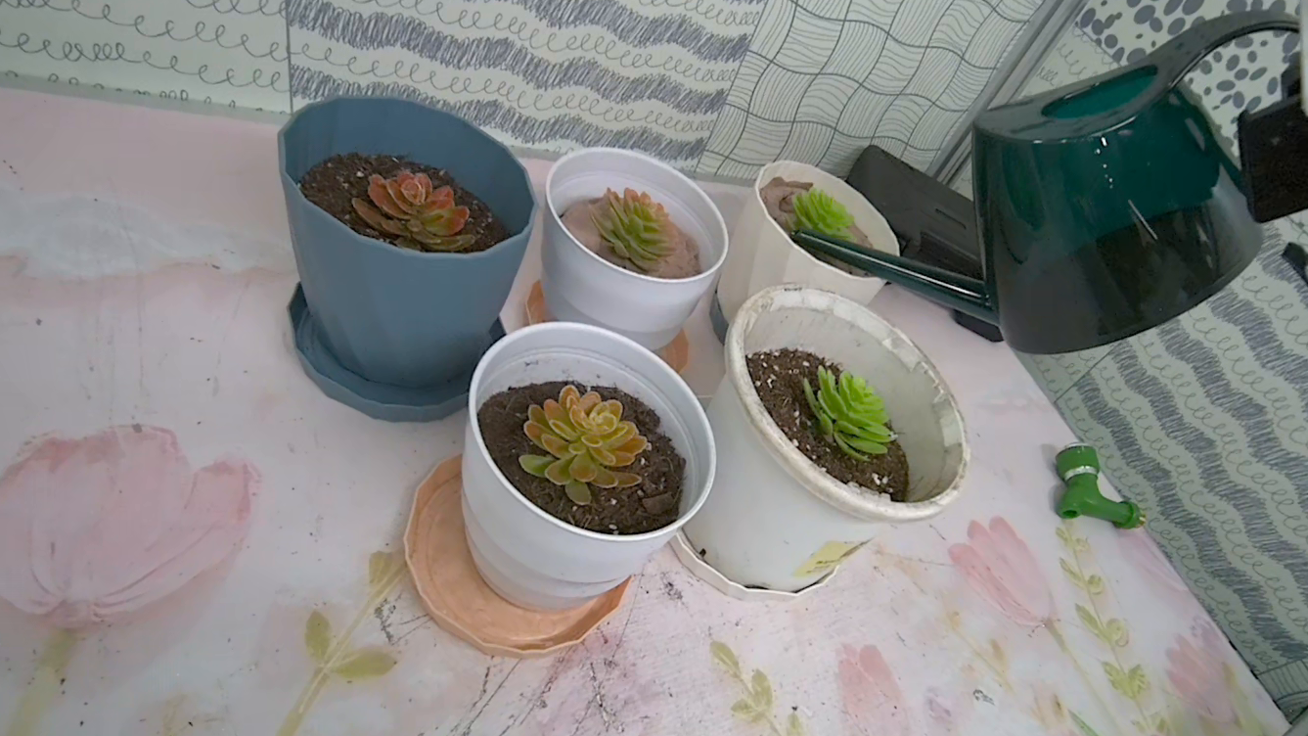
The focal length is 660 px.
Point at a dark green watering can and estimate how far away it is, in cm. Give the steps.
Location: (1120, 230)
Edge pixels: (1032, 98), (1128, 335)
Apparent span = sqrt((1128 - 1032)^2 + (335 - 98)^2) = 256 px
Real span: about 16.4 cm
Distance from the camera = focal length * real span / apparent span = 660 * 16.4 / 256 = 42.3 cm
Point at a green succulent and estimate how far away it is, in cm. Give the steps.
Location: (846, 405)
Edge pixels: (830, 371), (870, 455)
Apparent span = sqrt((870 - 830)^2 + (455 - 371)^2) = 93 px
Real span: about 5.6 cm
Distance from the camera = focal length * real span / apparent span = 660 * 5.6 / 93 = 39.7 cm
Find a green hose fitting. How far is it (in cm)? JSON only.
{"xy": [1075, 462], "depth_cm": 68.8}
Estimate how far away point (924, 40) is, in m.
0.774
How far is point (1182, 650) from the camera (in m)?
0.624
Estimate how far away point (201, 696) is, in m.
0.306
